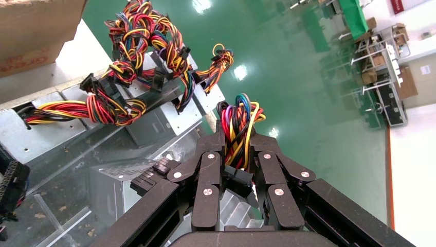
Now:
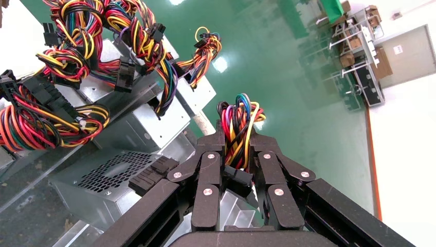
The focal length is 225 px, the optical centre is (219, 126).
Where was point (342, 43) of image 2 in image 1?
[364, 60]
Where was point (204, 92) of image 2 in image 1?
[215, 97]
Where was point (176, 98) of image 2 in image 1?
[192, 99]
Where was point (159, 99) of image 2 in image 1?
[180, 99]
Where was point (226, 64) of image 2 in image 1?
[245, 73]
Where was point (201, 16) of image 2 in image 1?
[223, 28]
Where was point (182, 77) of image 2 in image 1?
[199, 84]
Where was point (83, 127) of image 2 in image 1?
[129, 113]
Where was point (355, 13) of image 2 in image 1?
[381, 30]
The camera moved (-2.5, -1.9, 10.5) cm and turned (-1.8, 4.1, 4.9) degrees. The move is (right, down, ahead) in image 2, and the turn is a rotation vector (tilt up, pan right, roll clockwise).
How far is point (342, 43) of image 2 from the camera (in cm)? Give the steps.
Same point in image 1: (364, 60)
Lens distortion: small
With the camera's turn undone = (364, 60) rotated by (1.8, -4.1, -4.9) degrees = (337, 44)
Disparity in x = 337 - 342 = -5 px, too small to triangulate
Estimated depth ≈ 561.3 cm
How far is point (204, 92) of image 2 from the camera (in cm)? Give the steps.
Same point in image 1: (215, 97)
Lens distortion: small
With the camera's turn undone = (215, 97) rotated by (1.8, -4.1, -4.9) degrees = (196, 91)
Disparity in x = 196 - 204 = -8 px, too small to triangulate
Estimated depth ≈ 41.1 cm
